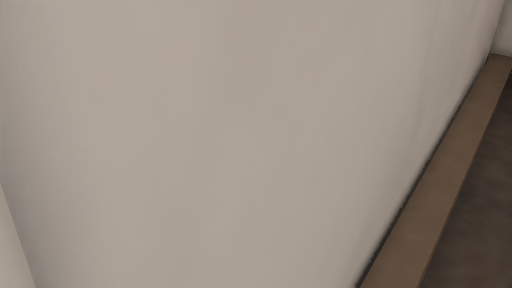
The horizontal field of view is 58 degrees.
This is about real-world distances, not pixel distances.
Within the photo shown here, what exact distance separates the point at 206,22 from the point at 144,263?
0.124 meters

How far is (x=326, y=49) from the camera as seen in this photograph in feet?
1.149

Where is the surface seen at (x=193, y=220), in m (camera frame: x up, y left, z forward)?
(-0.044, 0.036, 0.261)

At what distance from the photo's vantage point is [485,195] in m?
1.060

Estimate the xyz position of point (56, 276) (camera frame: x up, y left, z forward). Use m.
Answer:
(-0.053, 0.080, 0.184)

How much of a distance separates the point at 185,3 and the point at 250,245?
0.200m

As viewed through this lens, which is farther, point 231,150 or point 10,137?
point 231,150

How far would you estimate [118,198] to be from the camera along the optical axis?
0.661ft

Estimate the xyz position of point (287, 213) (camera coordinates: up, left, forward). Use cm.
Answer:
(-5.9, -2.7, 38.9)

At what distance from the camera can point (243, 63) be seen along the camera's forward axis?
0.255 metres

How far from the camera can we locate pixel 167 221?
9.43 inches

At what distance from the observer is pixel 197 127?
0.236 meters

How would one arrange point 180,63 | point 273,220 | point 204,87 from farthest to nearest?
point 273,220
point 204,87
point 180,63

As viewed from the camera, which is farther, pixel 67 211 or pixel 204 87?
pixel 204 87

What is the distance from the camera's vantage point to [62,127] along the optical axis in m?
0.164

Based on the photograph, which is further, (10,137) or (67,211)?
(67,211)

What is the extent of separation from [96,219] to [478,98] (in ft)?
4.448

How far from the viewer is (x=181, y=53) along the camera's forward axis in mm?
207

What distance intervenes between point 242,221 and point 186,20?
0.523 ft

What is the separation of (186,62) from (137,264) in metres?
0.103

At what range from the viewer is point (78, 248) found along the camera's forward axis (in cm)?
19.0

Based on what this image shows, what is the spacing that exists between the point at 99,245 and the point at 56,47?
0.296 ft

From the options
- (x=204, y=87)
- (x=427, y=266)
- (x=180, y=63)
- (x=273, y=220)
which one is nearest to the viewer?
(x=180, y=63)
